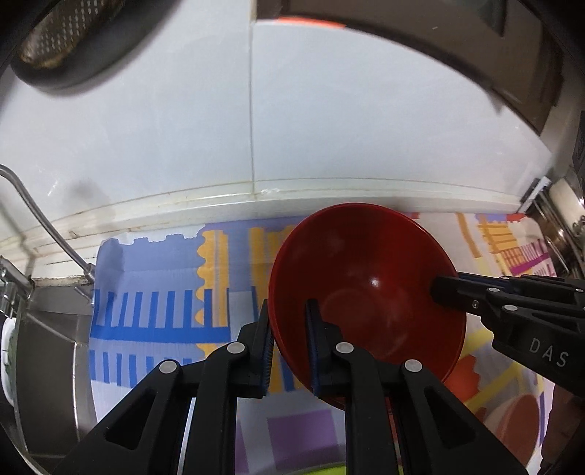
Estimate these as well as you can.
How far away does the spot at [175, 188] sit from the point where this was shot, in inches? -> 9 inches
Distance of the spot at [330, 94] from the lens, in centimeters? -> 18 centimeters
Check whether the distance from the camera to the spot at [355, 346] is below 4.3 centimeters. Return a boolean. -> False
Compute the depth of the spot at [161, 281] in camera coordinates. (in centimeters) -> 24 centimeters
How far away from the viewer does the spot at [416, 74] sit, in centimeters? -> 16 centimeters
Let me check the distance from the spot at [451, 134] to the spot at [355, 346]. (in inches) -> 12 inches
